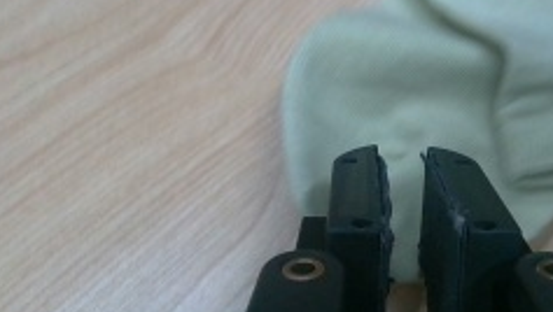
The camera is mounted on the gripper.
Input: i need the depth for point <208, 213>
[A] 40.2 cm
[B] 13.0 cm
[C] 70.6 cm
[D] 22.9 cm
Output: B
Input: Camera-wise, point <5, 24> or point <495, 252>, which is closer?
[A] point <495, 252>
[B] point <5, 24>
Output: A
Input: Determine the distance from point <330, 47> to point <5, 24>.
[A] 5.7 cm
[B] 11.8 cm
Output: B
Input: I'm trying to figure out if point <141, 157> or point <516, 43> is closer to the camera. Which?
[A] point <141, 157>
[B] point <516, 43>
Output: B
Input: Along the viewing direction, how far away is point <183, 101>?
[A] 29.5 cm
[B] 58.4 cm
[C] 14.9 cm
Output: C
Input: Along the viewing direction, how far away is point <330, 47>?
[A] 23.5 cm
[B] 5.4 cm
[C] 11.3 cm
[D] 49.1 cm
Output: C
